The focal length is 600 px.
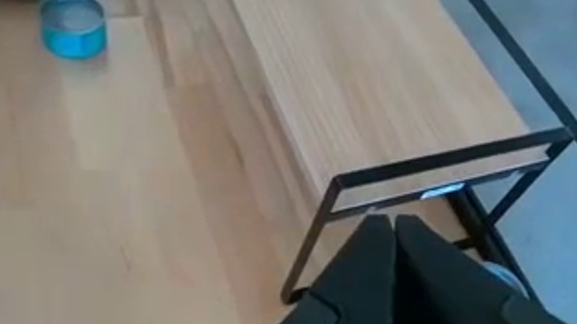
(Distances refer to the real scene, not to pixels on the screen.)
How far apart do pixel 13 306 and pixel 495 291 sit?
45.9 cm

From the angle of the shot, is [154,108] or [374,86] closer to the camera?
[374,86]

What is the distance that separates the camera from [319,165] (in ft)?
1.332

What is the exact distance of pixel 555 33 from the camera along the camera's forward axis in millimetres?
2330

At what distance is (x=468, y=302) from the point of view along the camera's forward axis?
0.069 metres

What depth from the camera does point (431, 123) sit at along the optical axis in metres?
0.452

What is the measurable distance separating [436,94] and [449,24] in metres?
0.096

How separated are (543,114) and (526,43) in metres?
0.377

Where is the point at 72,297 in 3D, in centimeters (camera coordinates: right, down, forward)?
(-16.8, 10.5, 47.1)

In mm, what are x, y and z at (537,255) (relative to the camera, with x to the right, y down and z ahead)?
(715, 267, 1654)

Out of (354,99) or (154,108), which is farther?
(154,108)

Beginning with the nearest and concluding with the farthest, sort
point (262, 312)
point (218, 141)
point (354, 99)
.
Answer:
point (354, 99) < point (262, 312) < point (218, 141)

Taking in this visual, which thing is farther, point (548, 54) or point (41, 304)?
point (548, 54)

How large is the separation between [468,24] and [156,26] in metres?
1.837

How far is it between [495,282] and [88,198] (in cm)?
48.8

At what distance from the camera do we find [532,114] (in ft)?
6.616

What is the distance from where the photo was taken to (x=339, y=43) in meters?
0.483

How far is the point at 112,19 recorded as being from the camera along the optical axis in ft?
2.126

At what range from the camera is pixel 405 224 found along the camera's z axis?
0.324ft

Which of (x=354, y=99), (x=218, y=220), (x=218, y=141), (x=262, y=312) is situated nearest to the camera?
(x=354, y=99)

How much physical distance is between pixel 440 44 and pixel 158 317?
329 millimetres

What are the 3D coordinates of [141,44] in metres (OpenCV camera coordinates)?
(-0.156, -0.126, 0.636)

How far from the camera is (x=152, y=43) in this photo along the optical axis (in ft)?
2.106
